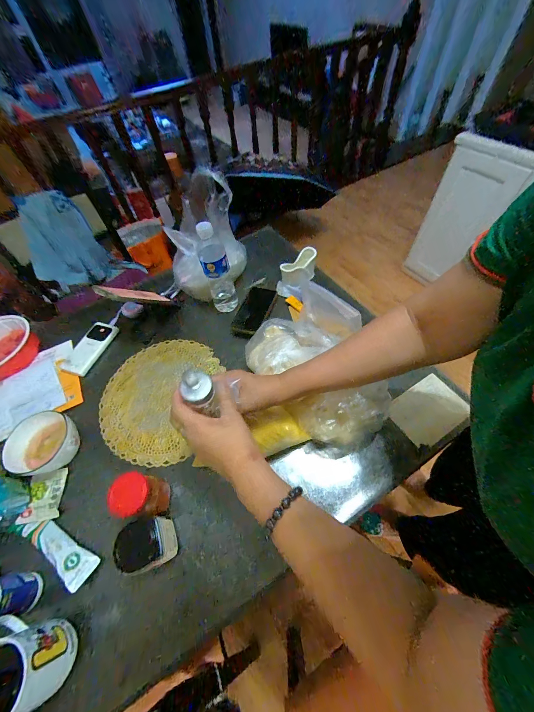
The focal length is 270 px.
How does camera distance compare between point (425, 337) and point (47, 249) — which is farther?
point (47, 249)

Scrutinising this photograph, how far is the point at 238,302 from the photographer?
72.0 centimetres

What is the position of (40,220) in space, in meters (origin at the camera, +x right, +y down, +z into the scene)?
(-0.884, -0.530, 1.035)

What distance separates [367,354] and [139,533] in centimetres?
42.7

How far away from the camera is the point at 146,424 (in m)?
0.556

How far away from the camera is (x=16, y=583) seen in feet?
1.303

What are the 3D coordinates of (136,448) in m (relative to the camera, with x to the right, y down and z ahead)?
(-0.258, 0.184, 0.527)

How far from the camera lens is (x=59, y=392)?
0.602m

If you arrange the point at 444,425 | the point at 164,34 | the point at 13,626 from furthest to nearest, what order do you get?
the point at 444,425
the point at 13,626
the point at 164,34

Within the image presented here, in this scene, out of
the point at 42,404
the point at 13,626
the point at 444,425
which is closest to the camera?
the point at 13,626

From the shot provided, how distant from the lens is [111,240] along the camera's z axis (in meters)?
1.262

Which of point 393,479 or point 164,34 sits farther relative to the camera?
point 393,479

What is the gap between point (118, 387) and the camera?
608 mm

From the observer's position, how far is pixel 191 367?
630 mm

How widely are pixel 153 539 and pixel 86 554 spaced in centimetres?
13.5

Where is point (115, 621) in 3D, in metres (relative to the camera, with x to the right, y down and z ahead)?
(-0.242, 0.423, 0.423)

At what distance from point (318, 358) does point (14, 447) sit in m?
0.576

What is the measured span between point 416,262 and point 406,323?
1345 millimetres

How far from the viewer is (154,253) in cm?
156.2

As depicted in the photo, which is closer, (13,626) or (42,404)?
(13,626)

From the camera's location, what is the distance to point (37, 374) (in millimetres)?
644

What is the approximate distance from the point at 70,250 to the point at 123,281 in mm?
273

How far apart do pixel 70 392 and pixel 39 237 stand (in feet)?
2.778
